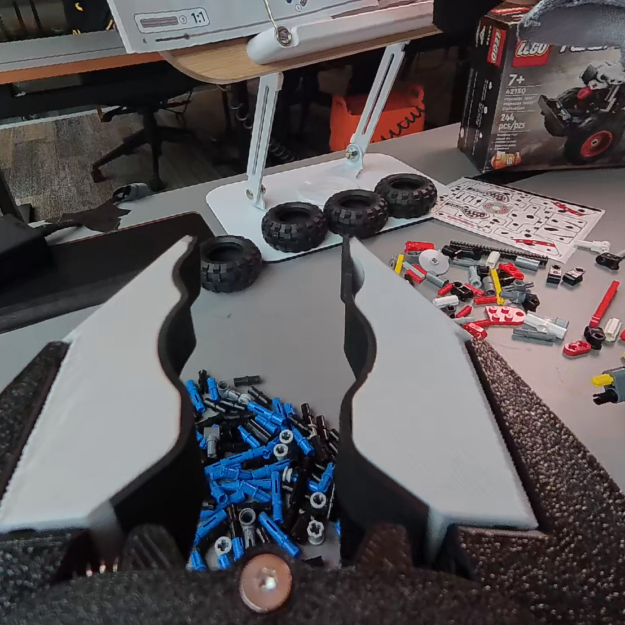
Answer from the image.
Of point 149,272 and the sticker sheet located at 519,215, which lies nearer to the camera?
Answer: point 149,272
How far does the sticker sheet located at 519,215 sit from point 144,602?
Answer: 0.439 m
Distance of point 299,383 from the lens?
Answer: 0.276 m
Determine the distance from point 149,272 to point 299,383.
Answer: 0.175 m
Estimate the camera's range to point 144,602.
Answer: 0.050 m
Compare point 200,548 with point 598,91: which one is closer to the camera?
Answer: point 200,548
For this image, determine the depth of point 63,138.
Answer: 2.783 m
